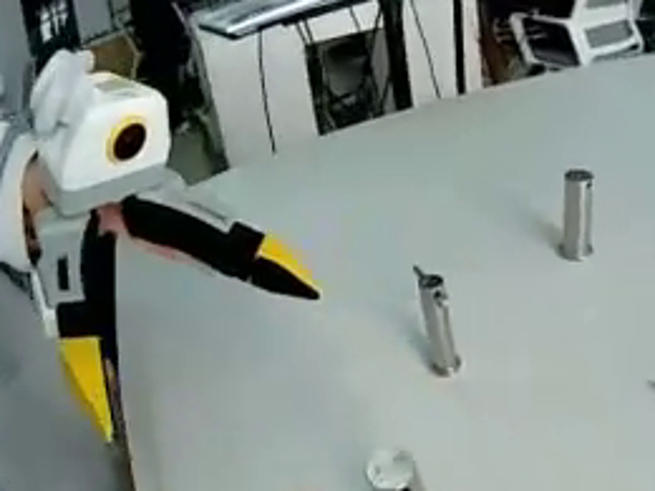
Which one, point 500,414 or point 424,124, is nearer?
point 500,414

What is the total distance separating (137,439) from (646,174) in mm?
478

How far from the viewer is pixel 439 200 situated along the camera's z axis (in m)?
0.468

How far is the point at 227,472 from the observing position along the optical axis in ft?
0.908

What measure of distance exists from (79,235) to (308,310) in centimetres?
17.2

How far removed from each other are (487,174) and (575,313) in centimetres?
21.4

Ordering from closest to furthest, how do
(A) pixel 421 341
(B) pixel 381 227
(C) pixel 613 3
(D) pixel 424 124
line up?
(A) pixel 421 341 → (B) pixel 381 227 → (D) pixel 424 124 → (C) pixel 613 3

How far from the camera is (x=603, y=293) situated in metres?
0.316

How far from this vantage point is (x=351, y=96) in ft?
9.278

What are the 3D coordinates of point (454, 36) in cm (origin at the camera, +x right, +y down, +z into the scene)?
(45.4, -83.0, 196.2)

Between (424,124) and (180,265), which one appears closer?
(180,265)

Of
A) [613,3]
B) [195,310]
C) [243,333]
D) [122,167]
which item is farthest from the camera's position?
[613,3]

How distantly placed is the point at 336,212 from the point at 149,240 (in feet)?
0.680

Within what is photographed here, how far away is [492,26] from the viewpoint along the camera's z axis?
2.232m

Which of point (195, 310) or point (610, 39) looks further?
point (610, 39)

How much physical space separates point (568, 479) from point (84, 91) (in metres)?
0.314

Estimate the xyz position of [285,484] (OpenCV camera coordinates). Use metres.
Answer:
(-0.029, 0.121, 0.261)

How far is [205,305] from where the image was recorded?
1.367ft

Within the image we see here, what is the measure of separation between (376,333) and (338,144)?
344 millimetres

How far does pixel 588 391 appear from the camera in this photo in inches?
10.00

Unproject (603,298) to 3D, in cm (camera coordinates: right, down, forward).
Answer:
(17.7, 3.4, 31.1)

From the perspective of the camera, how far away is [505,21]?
2.176 m

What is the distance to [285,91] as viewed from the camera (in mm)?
2087
